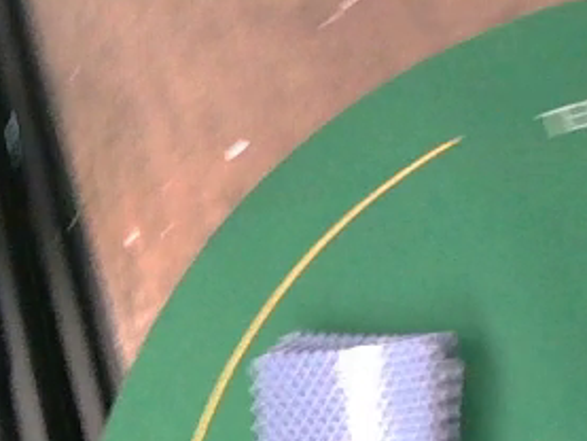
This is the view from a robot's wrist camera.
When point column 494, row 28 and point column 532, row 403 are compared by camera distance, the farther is point column 494, row 28.
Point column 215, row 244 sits 330 mm from the camera.
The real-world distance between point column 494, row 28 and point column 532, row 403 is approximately 149 mm.
